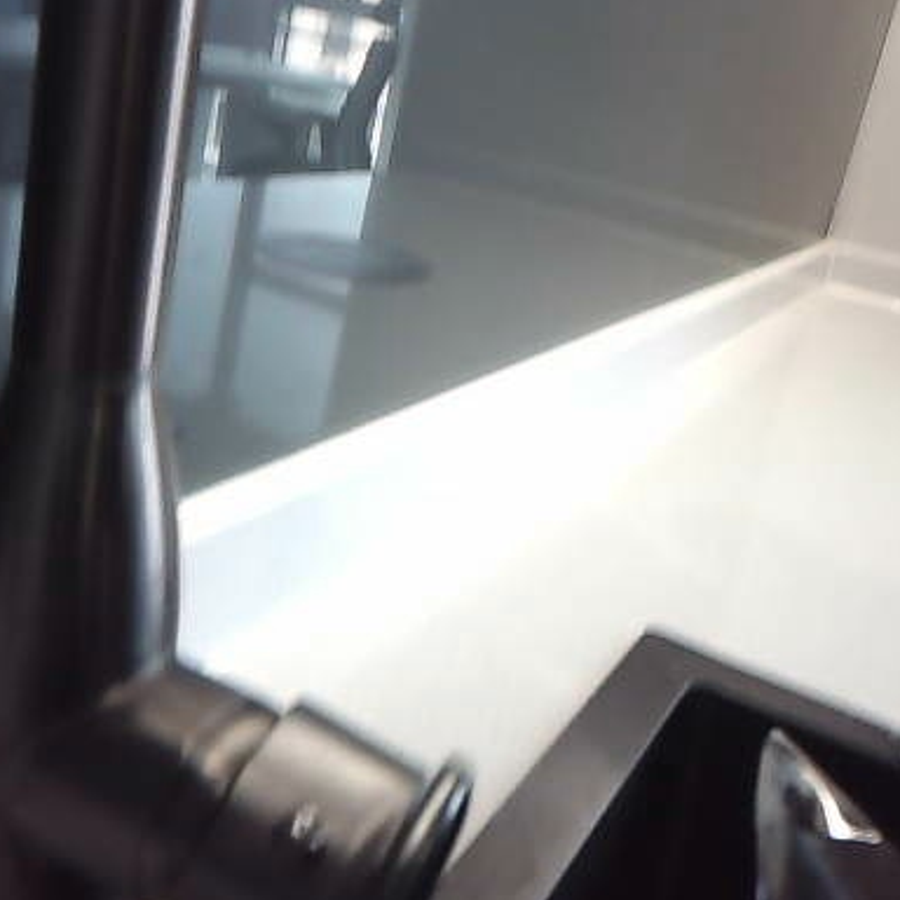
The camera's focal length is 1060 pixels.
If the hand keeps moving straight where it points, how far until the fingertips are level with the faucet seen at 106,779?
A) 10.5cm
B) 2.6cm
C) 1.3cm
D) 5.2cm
D
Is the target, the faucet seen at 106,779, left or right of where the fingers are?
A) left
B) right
A
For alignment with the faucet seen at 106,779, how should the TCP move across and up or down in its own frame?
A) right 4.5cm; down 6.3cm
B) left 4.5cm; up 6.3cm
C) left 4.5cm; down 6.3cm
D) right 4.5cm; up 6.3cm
C
